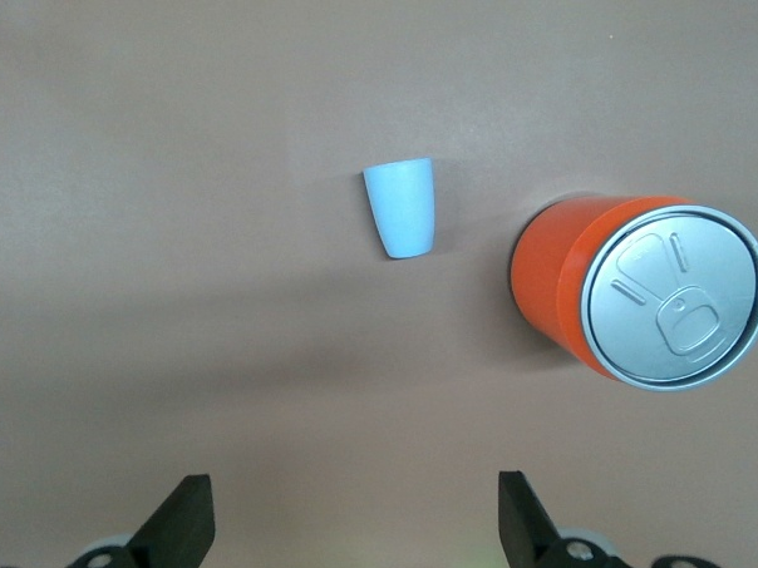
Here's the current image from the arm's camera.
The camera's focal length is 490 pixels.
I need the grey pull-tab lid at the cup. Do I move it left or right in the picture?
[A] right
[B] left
[B] left
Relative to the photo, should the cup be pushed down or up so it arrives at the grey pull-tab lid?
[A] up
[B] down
[B] down
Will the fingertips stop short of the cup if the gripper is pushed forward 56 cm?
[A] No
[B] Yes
[A] No
